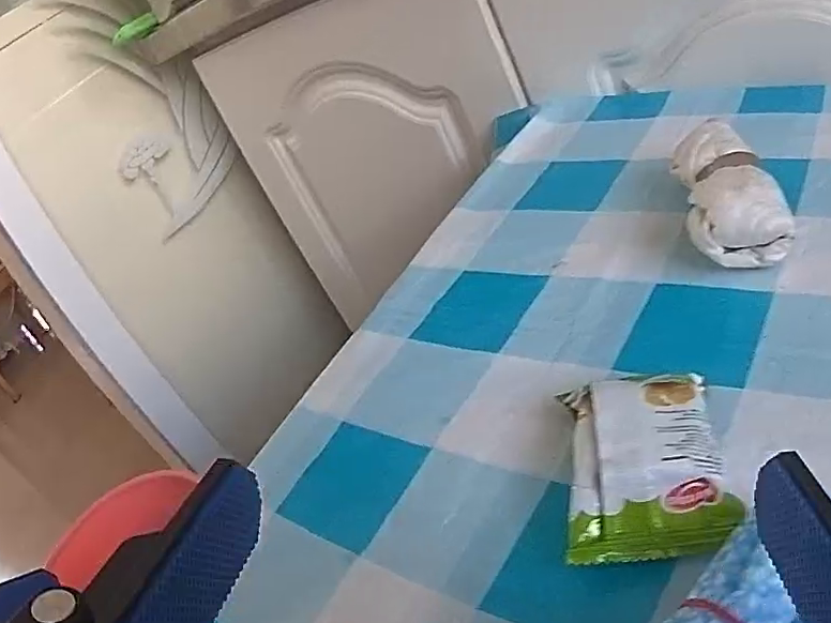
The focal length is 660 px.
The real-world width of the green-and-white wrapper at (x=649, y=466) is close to 4.9 centimeters.
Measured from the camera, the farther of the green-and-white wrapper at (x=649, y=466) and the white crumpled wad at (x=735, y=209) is the white crumpled wad.
